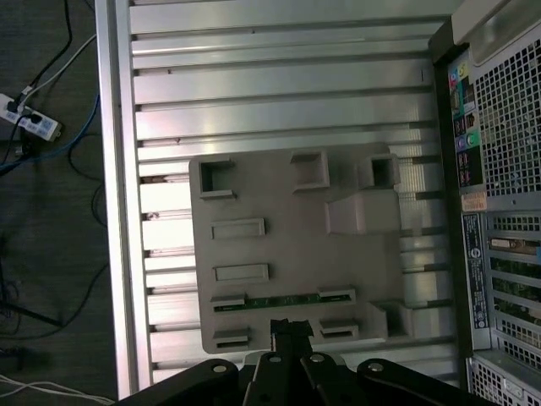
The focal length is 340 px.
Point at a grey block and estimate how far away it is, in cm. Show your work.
Pixel: (368, 211)
Opposite edges: (361, 191), (364, 233)
Span in pixels = √((364 − 361)² + (233 − 191)²) = 42 px
Real span ≈ 2.8 cm
Depth = focal length × real span ÷ span in pixels = 340 × 2.8 ÷ 42 = 22.7 cm
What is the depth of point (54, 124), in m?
1.164
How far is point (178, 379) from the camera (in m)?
0.100
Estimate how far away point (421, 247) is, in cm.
36.5
